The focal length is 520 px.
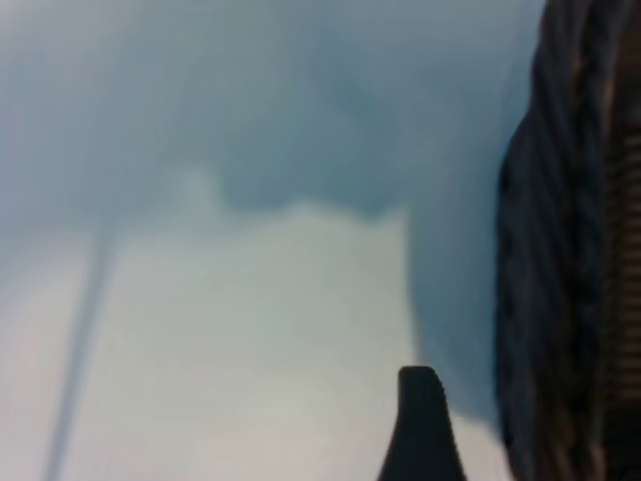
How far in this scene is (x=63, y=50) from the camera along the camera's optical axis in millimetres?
162

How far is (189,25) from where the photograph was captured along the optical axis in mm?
165

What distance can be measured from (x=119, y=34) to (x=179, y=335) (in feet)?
0.32

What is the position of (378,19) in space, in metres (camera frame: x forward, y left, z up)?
(0.170, -0.017, 0.068)

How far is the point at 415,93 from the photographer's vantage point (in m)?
0.17

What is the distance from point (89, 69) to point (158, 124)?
0.087ft

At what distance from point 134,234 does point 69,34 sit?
0.214ft

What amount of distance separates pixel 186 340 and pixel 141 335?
0.57 inches

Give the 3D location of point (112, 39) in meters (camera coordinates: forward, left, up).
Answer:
(0.164, 0.067, 0.059)

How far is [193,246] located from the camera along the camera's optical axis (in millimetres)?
169

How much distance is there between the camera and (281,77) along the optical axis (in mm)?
169

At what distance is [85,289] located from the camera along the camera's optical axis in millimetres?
167

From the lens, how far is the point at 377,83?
0.560ft

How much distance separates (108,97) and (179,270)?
0.193ft

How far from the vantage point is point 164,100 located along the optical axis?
0.545 feet

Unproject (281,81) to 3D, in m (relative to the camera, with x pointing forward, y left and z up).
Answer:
(0.169, 0.015, 0.047)

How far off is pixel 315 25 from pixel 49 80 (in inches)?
3.35

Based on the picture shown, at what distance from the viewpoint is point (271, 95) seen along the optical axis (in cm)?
16.9
